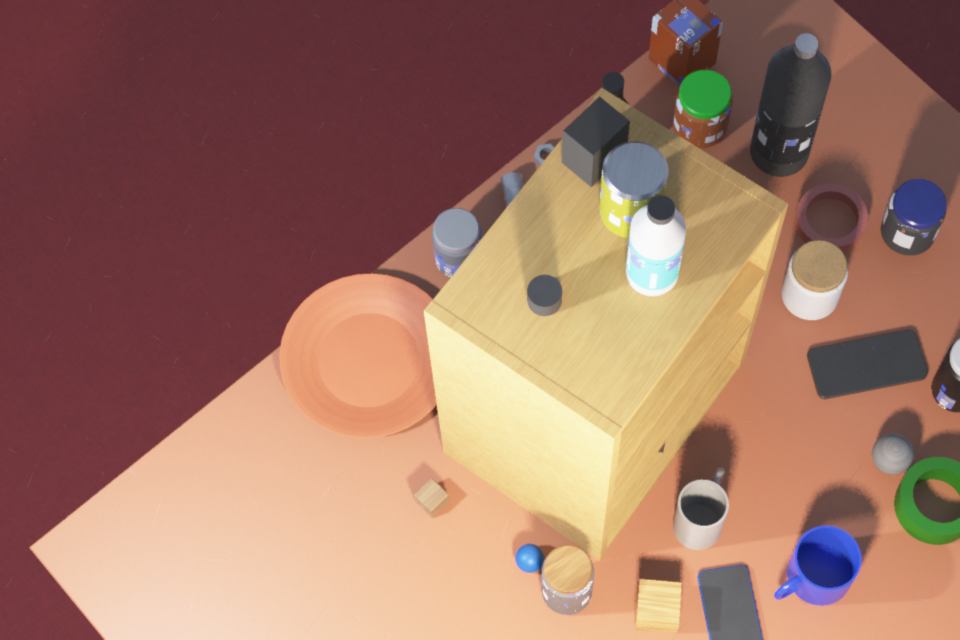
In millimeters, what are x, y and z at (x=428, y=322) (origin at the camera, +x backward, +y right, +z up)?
(-2262, -60, -3)

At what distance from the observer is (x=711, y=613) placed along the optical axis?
8.563ft

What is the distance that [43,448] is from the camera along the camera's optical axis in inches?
134.92

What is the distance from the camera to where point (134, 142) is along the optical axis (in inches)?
143.79

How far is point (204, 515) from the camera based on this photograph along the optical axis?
8.822 ft

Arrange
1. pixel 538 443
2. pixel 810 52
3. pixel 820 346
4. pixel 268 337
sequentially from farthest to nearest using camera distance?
1. pixel 268 337
2. pixel 820 346
3. pixel 810 52
4. pixel 538 443

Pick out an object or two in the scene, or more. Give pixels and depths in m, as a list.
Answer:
- jar [454,238]: 2.726 m
- cube [431,498]: 2.654 m

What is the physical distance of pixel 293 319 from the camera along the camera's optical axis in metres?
2.770

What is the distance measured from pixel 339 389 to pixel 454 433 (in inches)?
9.16

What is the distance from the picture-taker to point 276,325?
11.496 ft

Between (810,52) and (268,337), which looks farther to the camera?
(268,337)

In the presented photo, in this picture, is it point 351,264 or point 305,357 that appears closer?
point 305,357

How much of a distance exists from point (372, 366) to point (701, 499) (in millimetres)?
501

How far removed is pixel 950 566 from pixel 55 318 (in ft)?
5.564

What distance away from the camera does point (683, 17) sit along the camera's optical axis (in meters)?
2.827

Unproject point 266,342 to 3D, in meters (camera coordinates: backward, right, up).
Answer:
(-3.492, -0.383, -0.040)

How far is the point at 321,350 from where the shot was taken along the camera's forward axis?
2773mm

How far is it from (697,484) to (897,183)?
0.592 m
